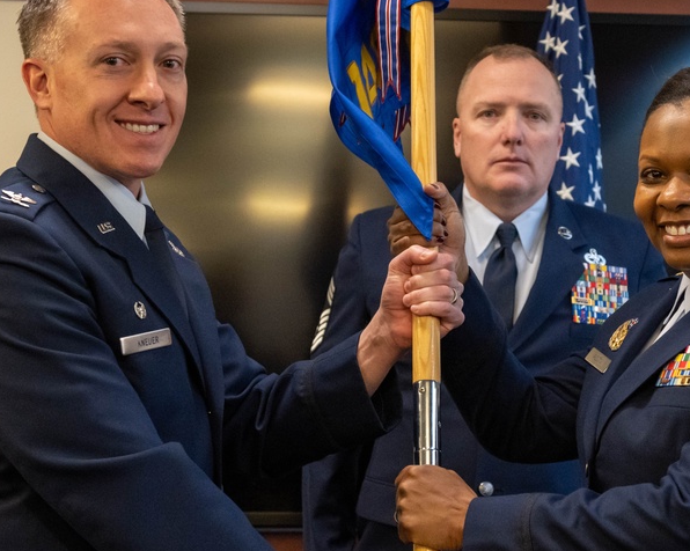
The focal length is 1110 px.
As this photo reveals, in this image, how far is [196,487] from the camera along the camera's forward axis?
1389 mm

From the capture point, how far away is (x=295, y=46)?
3107 mm

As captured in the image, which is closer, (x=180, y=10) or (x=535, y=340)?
(x=180, y=10)

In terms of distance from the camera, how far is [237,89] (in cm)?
309

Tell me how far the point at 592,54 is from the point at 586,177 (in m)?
0.35

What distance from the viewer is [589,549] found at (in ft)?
4.64

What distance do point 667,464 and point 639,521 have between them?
0.43 ft

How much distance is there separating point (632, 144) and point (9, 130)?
5.75 ft

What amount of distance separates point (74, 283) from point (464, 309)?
703 mm

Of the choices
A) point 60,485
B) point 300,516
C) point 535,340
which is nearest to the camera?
point 60,485

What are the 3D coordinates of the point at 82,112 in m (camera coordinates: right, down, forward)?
(-0.36, -0.22, 1.55)

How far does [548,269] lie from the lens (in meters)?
2.32

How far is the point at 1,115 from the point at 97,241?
184 centimetres

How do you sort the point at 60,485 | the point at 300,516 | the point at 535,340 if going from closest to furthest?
1. the point at 60,485
2. the point at 535,340
3. the point at 300,516

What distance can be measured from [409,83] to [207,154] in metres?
1.17

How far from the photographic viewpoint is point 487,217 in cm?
242

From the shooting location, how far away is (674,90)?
162 cm

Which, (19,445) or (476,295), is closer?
(19,445)

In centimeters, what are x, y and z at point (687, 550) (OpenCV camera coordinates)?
(43, 34, 135)

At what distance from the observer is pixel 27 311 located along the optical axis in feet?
4.47

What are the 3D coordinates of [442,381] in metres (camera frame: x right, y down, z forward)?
(0.18, 0.19, 2.01)

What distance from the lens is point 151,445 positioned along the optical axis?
4.57 feet

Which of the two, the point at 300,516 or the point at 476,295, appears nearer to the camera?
the point at 476,295
